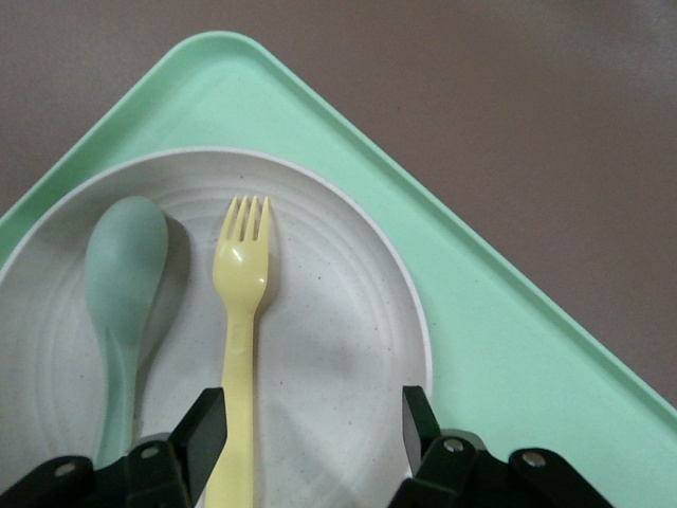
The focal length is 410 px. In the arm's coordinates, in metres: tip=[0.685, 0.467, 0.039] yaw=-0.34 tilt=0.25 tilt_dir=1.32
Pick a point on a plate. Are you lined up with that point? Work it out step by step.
Plate: at (342, 343)
Going straight down, the gripper lands at: (319, 389)
Gap right in the picture ≈ 0.011 m
Gap up in the picture ≈ 0.021 m
Picture right, in the arm's axes = (cos(yaw), sin(yaw)) = (cos(-0.34), sin(-0.34)) = (0.943, -0.333)
Picture up, in the arm's axes = (-sin(yaw), cos(yaw)) = (0.333, 0.943)
Move = gap right · picture right + gap up · picture up = 0.011 · (0.943, -0.333) + 0.021 · (0.333, 0.943) = (0.017, 0.016) m
Goal = tip + move = (0.685, 0.467) + (0.017, 0.016) = (0.702, 0.483) m
Distance to move = √(0.017² + 0.016²) = 0.023 m
Lined up (within 0.02 m)? 0.023 ≥ 0.02, so no
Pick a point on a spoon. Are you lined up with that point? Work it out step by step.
Spoon: at (125, 256)
Going straight down, the gripper lands at: (319, 389)
Gap right in the picture ≈ -0.076 m
Gap up in the picture ≈ 0.060 m
Picture right, in the arm's axes = (cos(yaw), sin(yaw)) = (cos(-0.34), sin(-0.34)) = (0.943, -0.333)
Picture up, in the arm's axes = (-sin(yaw), cos(yaw)) = (0.333, 0.943)
Move = gap right · picture right + gap up · picture up = -0.076 · (0.943, -0.333) + 0.060 · (0.333, 0.943) = (-0.052, 0.082) m
Goal = tip + move = (0.685, 0.467) + (-0.052, 0.082) = (0.633, 0.549) m
Distance to move = √((-0.052)² + 0.082²) = 0.097 m
Lined up (within 0.02 m)? 0.097 ≥ 0.02, so no
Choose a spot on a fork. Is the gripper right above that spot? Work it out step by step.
Fork: at (240, 256)
Going straight down, the gripper lands at: (319, 389)
Gap right in the picture ≈ -0.033 m
Gap up in the picture ≈ 0.061 m
Picture right, in the arm's axes = (cos(yaw), sin(yaw)) = (cos(-0.34), sin(-0.34)) = (0.943, -0.333)
Picture up, in the arm's axes = (-sin(yaw), cos(yaw)) = (0.333, 0.943)
Move = gap right · picture right + gap up · picture up = -0.033 · (0.943, -0.333) + 0.061 · (0.333, 0.943) = (-0.011, 0.069) m
Goal = tip + move = (0.685, 0.467) + (-0.011, 0.069) = (0.674, 0.536) m
Distance to move = √((-0.011)² + 0.069²) = 0.070 m
Lined up (within 0.02 m)? 0.070 ≥ 0.02, so no
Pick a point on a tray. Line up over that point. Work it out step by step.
Tray: at (523, 378)
Going straight down, the gripper lands at: (319, 389)
Gap right in the picture ≈ 0.098 m
Gap up in the picture ≈ 0.003 m
Picture right, in the arm's axes = (cos(yaw), sin(yaw)) = (cos(-0.34), sin(-0.34)) = (0.943, -0.333)
Picture up, in the arm's axes = (-sin(yaw), cos(yaw)) = (0.333, 0.943)
Move = gap right · picture right + gap up · picture up = 0.098 · (0.943, -0.333) + 0.003 · (0.333, 0.943) = (0.093, -0.030) m
Goal = tip + move = (0.685, 0.467) + (0.093, -0.030) = (0.778, 0.437) m
Distance to move = √(0.093² + (-0.030)²) = 0.098 m
Lined up to begin with (within 0.02 m)? 0.098 ≥ 0.02, so no
